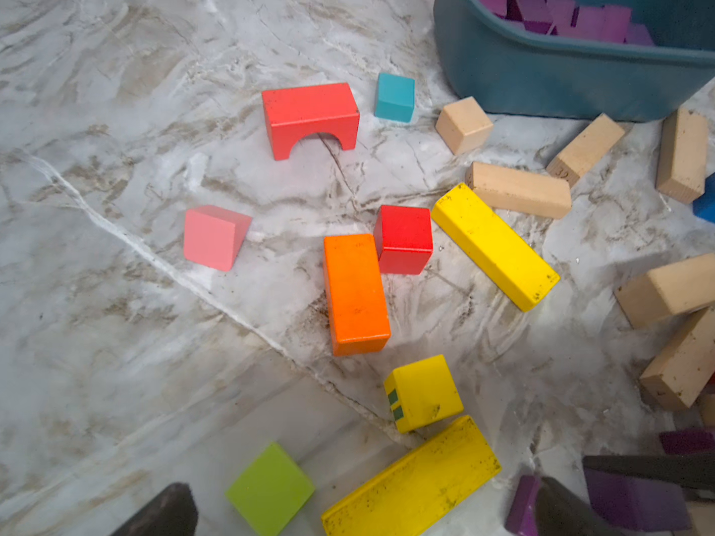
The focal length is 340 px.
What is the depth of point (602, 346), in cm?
22.0
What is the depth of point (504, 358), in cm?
20.6
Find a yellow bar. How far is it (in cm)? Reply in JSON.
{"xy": [409, 497], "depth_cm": 15.9}
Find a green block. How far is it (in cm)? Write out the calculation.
Position in the image: (271, 492)
Opposite edges: (246, 468), (295, 515)
Size in pixels = √((295 − 246)² + (515 − 468)²) = 68 px
Physical size ≈ 3.0 cm
Depth = focal length × physical size ÷ size in pixels = 340 × 3.0 ÷ 68 = 15.0 cm
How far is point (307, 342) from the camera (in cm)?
19.1
